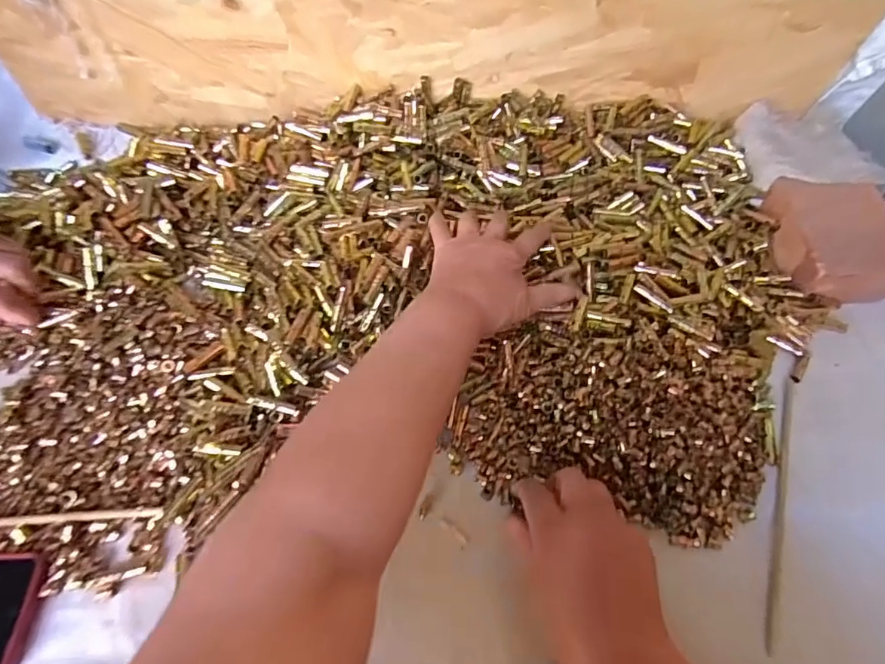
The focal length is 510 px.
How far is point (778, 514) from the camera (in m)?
0.413
